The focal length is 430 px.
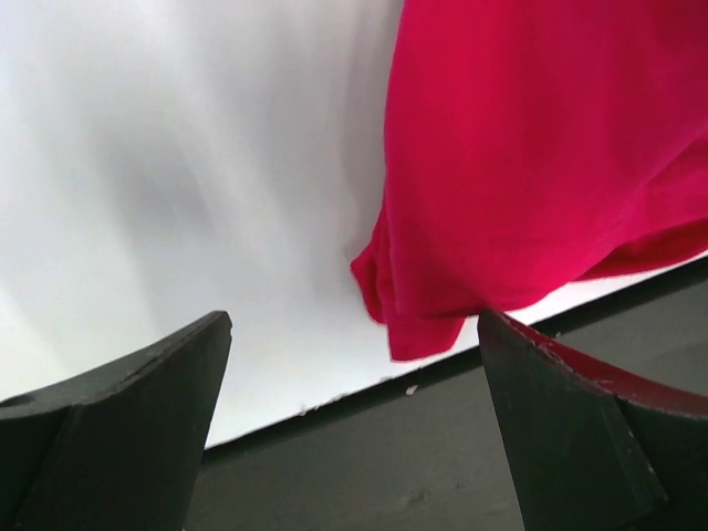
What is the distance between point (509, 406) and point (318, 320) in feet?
0.311

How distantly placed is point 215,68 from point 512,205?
0.121 m

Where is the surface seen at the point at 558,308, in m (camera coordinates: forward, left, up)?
(0.199, -0.093, -0.018)

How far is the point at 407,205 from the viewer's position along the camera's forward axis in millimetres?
155

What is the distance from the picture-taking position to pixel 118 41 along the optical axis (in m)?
0.154

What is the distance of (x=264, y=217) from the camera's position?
0.177 metres

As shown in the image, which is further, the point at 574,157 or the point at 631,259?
the point at 631,259

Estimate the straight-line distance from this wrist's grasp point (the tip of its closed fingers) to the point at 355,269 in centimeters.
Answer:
3.5

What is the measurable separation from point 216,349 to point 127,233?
73 millimetres

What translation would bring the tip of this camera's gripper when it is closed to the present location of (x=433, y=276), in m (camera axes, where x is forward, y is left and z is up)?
(0.014, -0.030, 0.015)

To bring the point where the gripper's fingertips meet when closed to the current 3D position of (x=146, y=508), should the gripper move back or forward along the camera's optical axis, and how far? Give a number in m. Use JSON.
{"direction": "back", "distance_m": 0.058}

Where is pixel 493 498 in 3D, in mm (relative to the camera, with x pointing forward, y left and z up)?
(224, -71, -120)

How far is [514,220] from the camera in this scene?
6.27 inches

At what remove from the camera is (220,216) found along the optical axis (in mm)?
175

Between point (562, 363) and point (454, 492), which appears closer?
point (562, 363)

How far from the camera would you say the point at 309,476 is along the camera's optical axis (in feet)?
0.687

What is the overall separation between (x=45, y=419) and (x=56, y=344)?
14.8cm

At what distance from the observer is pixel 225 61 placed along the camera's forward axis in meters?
0.159

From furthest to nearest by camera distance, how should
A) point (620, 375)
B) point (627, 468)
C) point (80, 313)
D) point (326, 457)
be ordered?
1. point (326, 457)
2. point (80, 313)
3. point (620, 375)
4. point (627, 468)

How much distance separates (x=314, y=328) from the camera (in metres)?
0.193

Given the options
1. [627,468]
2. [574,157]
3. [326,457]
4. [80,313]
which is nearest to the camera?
[627,468]

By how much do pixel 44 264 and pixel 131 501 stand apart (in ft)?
0.425

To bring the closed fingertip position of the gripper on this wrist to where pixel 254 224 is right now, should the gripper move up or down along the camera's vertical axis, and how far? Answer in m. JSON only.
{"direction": "up", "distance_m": 0.036}

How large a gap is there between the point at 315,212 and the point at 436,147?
0.183 feet

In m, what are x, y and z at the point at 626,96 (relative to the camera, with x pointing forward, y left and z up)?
(0.148, -0.093, 0.059)

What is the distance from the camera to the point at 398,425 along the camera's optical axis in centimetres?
20.6
